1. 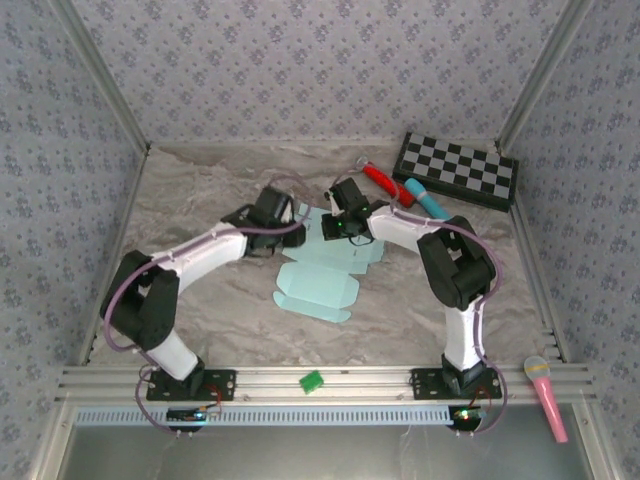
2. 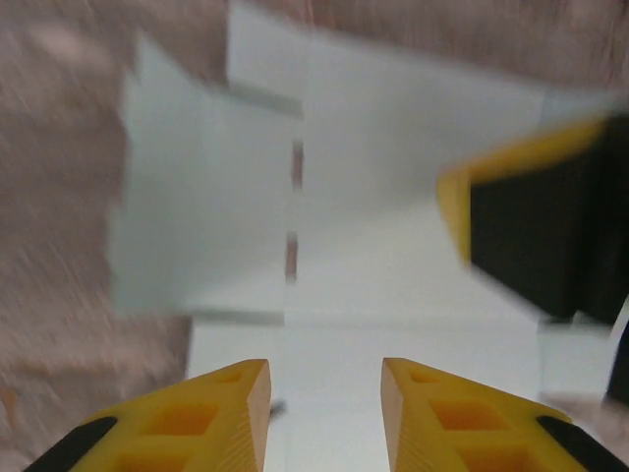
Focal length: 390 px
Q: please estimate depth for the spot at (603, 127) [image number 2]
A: It's 114mm away.
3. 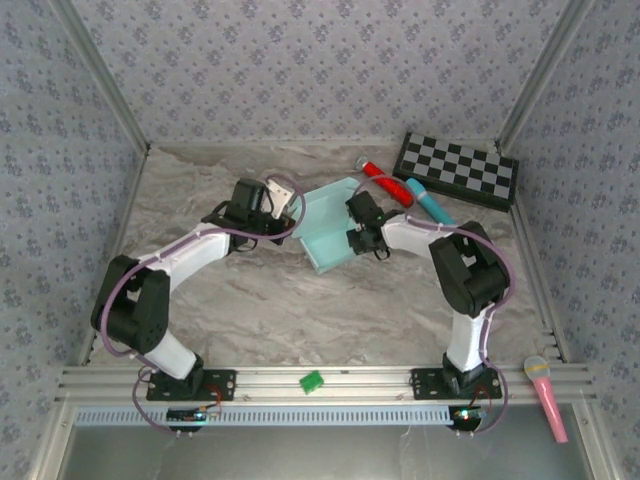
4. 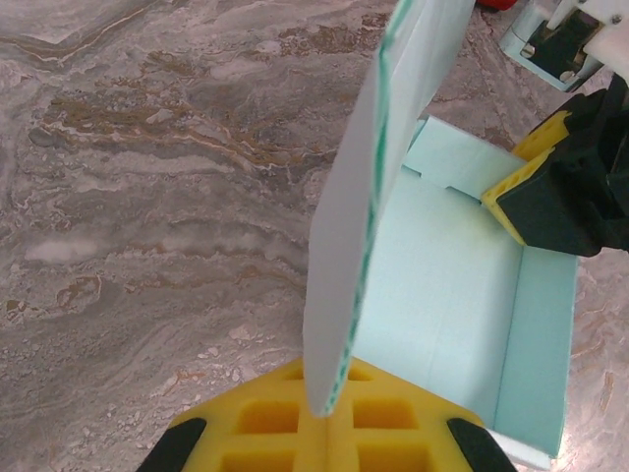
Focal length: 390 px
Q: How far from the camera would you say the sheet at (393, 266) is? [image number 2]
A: I'd estimate 199mm.
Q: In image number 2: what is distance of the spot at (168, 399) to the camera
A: I'd say 70mm.
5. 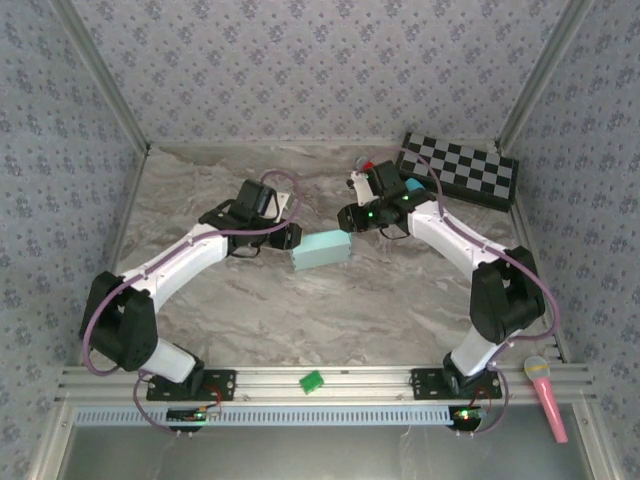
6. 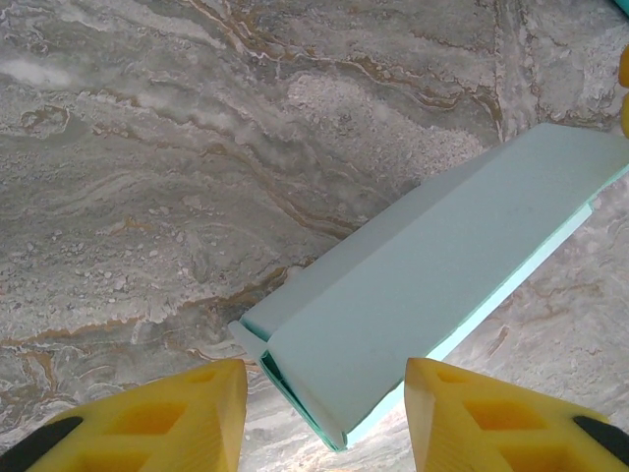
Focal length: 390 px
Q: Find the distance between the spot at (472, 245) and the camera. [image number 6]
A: Depth: 130mm.
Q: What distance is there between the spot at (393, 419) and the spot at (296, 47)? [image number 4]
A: Best guess: 270mm.
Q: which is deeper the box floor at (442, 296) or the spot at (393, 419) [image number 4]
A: The farther one is the box floor at (442, 296).
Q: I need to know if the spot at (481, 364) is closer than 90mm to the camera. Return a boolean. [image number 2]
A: false
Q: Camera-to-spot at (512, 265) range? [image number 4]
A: It's 241mm away.
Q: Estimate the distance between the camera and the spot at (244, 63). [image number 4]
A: 265mm.
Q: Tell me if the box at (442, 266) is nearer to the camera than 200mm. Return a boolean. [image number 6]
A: true
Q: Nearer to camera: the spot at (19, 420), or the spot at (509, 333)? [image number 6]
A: It's the spot at (19, 420).
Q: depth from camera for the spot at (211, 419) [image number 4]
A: 63mm, roughly.
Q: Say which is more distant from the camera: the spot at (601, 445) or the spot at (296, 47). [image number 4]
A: the spot at (296, 47)
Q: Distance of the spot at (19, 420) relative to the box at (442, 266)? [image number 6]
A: Close to 205mm.
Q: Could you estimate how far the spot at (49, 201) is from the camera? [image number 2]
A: I'd estimate 159mm.
